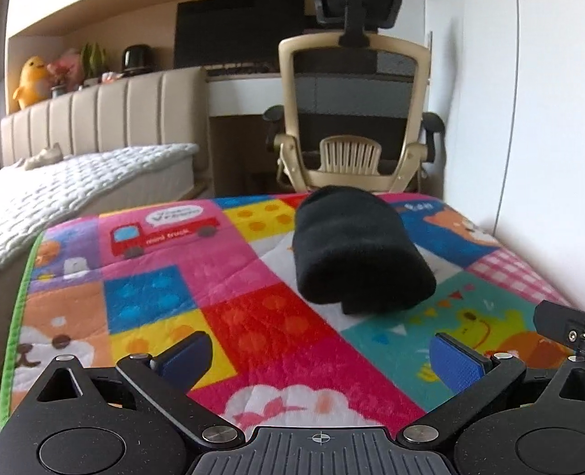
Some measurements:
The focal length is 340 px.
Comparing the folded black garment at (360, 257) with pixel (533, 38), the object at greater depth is pixel (533, 38).
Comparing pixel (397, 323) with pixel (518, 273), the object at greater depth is pixel (518, 273).
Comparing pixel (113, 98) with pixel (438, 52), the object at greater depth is pixel (113, 98).
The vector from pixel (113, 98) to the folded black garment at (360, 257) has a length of 1.481 metres.
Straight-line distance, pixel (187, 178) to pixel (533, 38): 1.205 metres.
